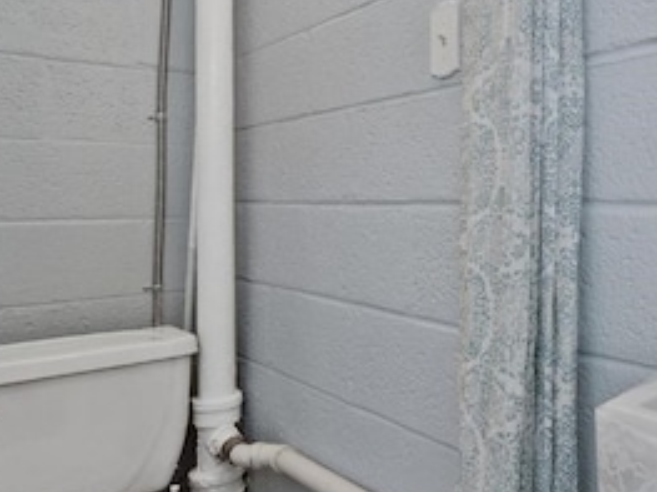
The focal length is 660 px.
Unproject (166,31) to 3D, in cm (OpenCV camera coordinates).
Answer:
(-40, -57, 190)

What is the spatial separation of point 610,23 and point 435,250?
19.3 inches

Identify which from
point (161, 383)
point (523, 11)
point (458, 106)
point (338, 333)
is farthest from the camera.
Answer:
point (161, 383)

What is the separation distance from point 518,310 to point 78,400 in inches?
46.7

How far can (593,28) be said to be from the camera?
795mm

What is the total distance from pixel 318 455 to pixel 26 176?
979 mm

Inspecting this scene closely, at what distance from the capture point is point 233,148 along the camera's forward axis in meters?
1.82

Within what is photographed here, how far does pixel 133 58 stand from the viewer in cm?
190

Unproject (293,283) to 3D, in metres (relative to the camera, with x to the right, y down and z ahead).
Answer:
(-0.06, 0.08, 1.61)

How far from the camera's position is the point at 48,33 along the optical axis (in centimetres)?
182

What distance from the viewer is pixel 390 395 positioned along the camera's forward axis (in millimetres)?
1261

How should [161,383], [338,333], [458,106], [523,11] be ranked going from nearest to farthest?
[523,11]
[458,106]
[338,333]
[161,383]

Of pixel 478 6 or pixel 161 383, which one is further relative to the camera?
pixel 161 383

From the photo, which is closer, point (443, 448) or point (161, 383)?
point (443, 448)

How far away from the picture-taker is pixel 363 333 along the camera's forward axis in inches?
52.9

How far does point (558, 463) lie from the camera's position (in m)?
0.76

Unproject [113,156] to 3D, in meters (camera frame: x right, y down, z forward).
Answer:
(-0.51, -0.24, 1.89)

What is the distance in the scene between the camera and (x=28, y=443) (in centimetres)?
161

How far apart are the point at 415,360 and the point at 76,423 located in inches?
33.0

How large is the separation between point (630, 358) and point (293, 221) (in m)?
0.96

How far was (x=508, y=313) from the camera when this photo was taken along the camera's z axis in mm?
757

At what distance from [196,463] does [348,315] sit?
78cm

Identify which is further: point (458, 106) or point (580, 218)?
point (458, 106)
